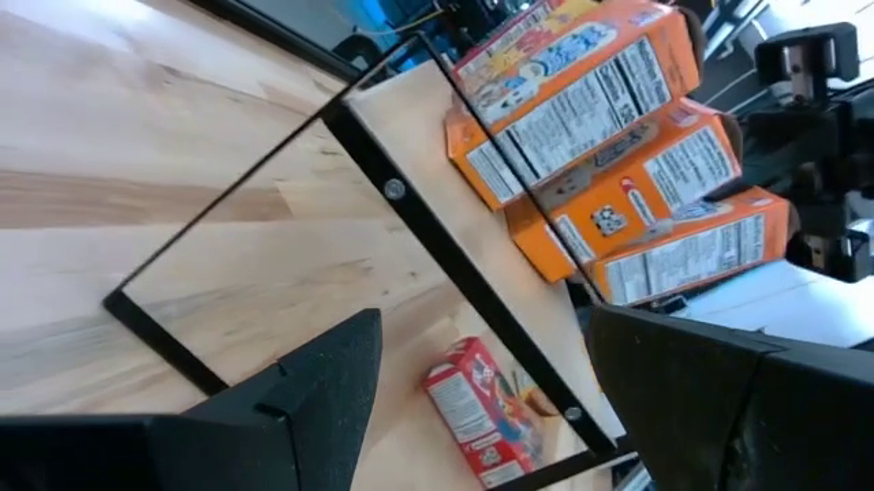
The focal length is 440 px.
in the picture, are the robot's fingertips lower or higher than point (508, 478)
higher

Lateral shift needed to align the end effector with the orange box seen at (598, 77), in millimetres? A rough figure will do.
right 61

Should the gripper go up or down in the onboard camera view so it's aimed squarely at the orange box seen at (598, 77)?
up

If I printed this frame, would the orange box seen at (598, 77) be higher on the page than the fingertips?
yes

